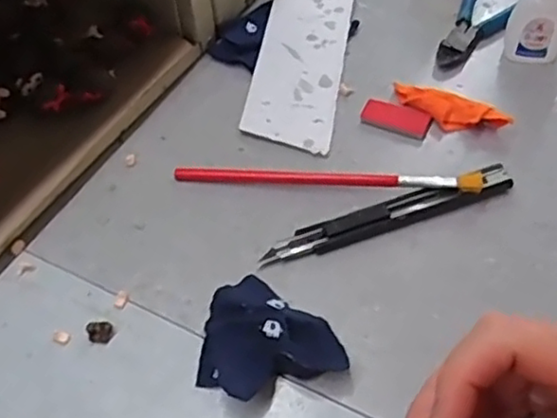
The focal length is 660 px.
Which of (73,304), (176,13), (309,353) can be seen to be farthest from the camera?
(176,13)

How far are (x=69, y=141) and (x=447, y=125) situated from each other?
0.219 m

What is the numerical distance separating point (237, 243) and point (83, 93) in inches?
4.93

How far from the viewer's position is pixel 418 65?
0.433m

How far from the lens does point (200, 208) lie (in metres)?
0.364

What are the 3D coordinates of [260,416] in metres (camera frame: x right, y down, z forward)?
(-0.007, 0.089, 0.294)

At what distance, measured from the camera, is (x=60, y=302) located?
1.088 feet

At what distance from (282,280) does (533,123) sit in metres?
0.185

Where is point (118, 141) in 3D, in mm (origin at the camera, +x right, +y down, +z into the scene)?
(-92, -40, 395)

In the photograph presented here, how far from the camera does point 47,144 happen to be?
1.237 feet

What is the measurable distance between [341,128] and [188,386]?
0.572 ft

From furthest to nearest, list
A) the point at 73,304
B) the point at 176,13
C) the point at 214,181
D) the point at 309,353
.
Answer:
1. the point at 176,13
2. the point at 214,181
3. the point at 73,304
4. the point at 309,353

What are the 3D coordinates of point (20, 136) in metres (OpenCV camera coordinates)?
(-0.142, -0.041, 0.378)

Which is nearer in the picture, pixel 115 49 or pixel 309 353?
pixel 309 353

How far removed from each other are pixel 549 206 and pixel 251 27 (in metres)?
0.228

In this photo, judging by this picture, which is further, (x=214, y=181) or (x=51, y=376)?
(x=214, y=181)

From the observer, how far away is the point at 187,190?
14.62 inches

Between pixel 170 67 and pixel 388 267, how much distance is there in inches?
7.39

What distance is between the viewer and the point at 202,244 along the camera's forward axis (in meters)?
0.350

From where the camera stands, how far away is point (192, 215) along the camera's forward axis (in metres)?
0.362

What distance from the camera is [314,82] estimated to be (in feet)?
1.368

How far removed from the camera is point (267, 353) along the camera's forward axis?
0.296 m

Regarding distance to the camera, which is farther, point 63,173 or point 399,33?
point 399,33
